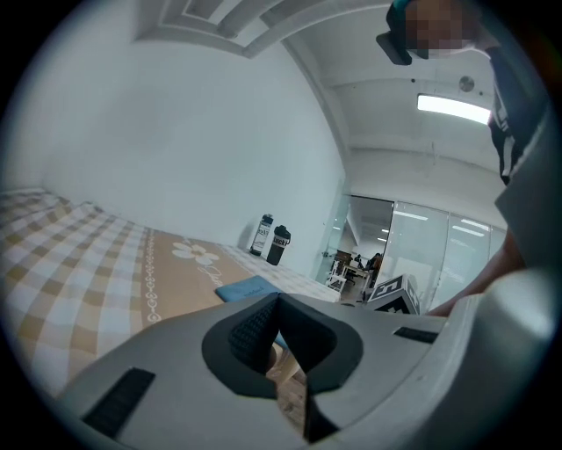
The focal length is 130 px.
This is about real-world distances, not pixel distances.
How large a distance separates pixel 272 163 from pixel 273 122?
0.298 metres

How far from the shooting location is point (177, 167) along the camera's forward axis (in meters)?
0.466

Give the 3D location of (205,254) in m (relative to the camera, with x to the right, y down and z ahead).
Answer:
(-0.283, 0.119, 0.455)

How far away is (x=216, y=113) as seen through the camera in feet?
1.689

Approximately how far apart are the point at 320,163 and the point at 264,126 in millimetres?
898

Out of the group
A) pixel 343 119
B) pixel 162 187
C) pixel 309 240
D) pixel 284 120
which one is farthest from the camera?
pixel 343 119

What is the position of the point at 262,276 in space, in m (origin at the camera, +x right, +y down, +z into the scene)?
(-0.067, 0.199, 0.471)

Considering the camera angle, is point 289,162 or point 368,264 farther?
point 368,264

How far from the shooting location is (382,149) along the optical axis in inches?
94.50

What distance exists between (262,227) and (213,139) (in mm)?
549

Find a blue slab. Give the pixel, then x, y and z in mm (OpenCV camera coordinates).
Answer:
(248, 288), at (-80, 163, 305)

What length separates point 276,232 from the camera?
2.323ft

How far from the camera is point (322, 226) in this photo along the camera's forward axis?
1.833 m

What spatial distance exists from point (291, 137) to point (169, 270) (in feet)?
3.684

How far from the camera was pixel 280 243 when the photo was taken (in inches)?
27.23

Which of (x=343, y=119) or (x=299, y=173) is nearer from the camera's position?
(x=299, y=173)

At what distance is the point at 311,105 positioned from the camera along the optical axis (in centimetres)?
107.8

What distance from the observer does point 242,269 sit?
1.534 feet
